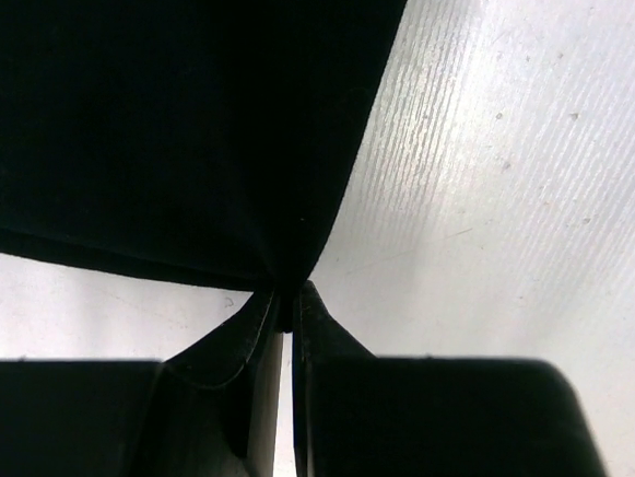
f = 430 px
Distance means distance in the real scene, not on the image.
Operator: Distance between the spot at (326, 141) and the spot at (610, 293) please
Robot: Roughly 132 mm.
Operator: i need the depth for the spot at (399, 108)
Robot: Roughly 136 mm.
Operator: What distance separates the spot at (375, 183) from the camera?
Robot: Roughly 147 mm.
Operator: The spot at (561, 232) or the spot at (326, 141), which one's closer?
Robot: The spot at (326, 141).
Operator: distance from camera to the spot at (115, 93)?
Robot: Roughly 122 mm.
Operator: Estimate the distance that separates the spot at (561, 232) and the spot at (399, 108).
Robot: Roughly 78 mm.
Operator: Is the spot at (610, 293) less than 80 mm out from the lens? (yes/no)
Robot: No.
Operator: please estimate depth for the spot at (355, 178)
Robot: Roughly 146 mm.
